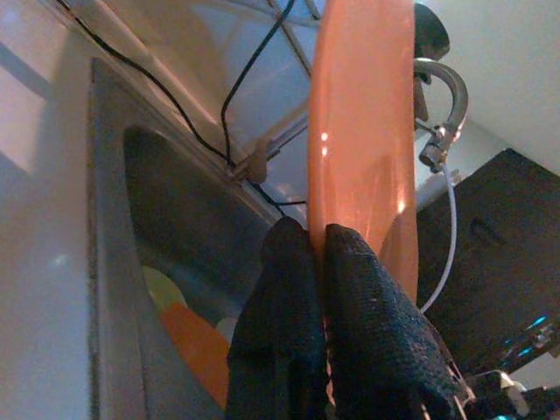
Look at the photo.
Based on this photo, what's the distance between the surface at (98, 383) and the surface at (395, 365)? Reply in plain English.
The direct distance between the surface at (98, 383) and the surface at (395, 365) works out to 0.128 m.
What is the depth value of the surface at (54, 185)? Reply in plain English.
The distance between the camera and the surface at (54, 185) comes out to 0.196 m.
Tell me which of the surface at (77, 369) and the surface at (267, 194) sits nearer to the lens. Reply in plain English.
Comparing the surface at (77, 369) with the surface at (267, 194), the nearer to the camera is the surface at (77, 369).
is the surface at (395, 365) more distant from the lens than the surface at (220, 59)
No.
